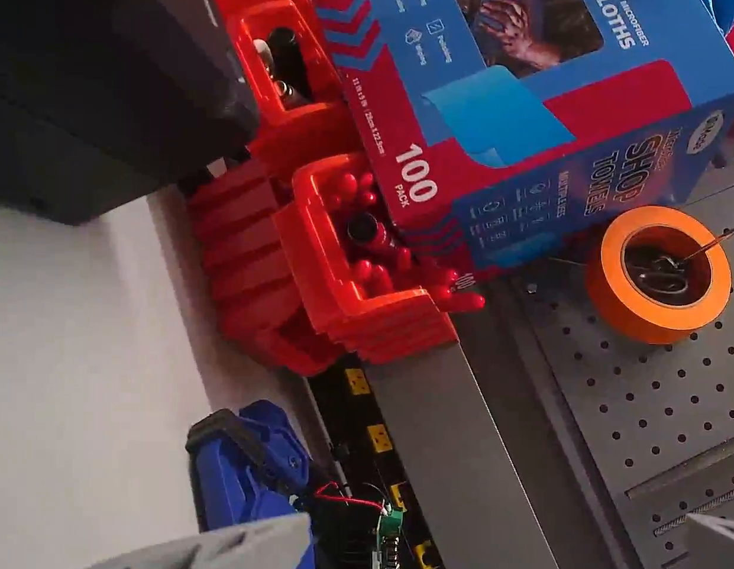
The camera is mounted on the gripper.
Operator: Would you say the point at (337, 84) is behind the point at (132, 422), depth-wise, from the camera's view? Return a boolean.
Robot: True
Operator: I'd like to know which is nearer the camera: the point at (112, 493) or the point at (259, 0).
Robot: The point at (112, 493)
Operator: What's the range from the camera to the point at (697, 115)? A rough figure will do.
Robot: 330 mm
Operator: Tell me the distance from the viewpoint to the point at (420, 93). A rough figure will do.
Robot: 369 mm
Operator: Estimate the camera's range to the point at (436, 157). A rough figure will do.
Robot: 356 mm
